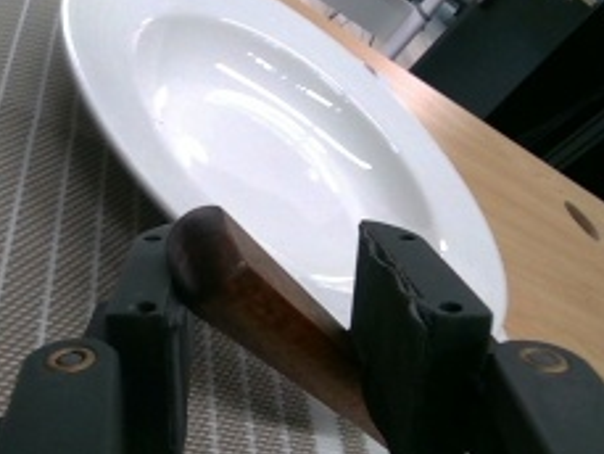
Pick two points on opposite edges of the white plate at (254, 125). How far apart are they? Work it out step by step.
True size ≈ 20.1 cm
Edge pixels: (63, 7), (506, 285)
Size in the image = √((506 − 63)² + (285 − 7)²) = 523 px
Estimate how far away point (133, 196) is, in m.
0.199
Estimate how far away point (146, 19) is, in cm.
22.0
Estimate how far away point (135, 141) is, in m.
0.162
